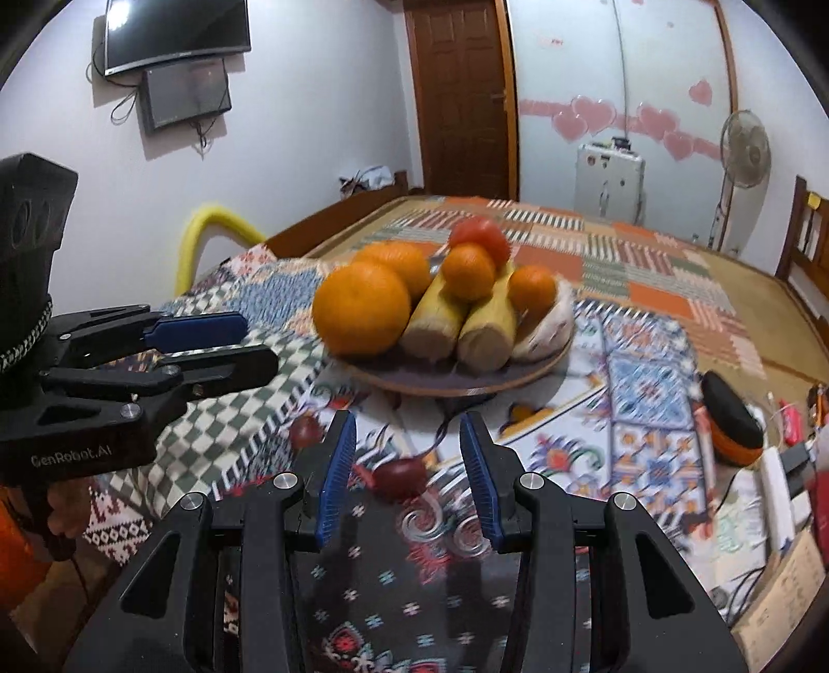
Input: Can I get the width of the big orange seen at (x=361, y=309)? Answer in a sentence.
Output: A grasp on the big orange seen at (x=361, y=309) requires a jaw opening of about 6.3 centimeters.
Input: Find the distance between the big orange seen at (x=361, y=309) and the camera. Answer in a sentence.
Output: The camera is separated from the big orange seen at (x=361, y=309) by 18.7 centimeters.
